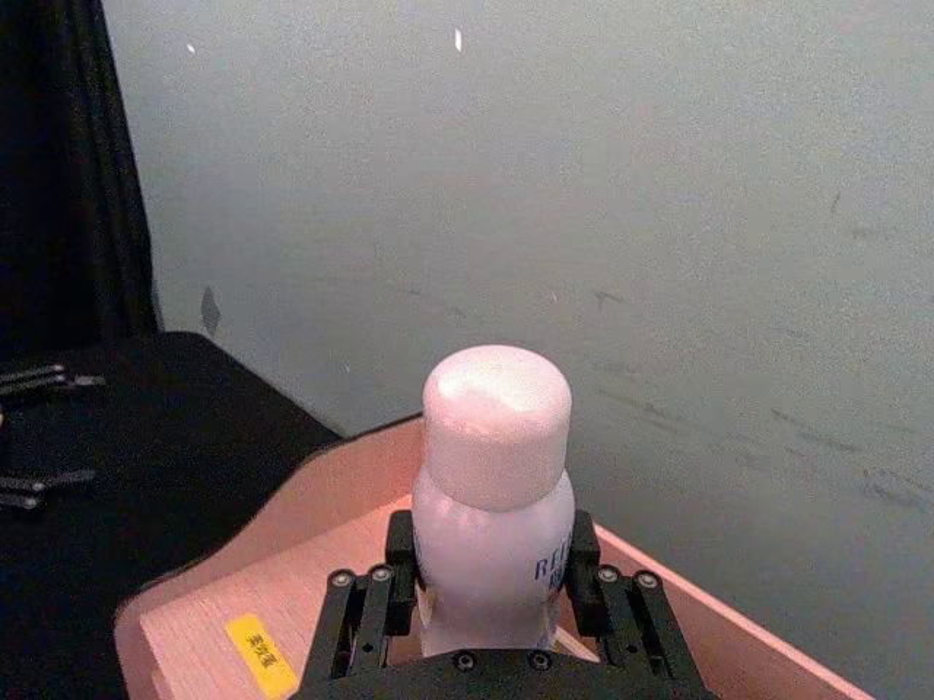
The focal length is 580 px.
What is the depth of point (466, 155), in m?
0.389
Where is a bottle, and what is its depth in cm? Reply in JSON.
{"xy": [491, 495], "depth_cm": 12.4}
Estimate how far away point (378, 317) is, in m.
0.512
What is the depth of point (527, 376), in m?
0.125
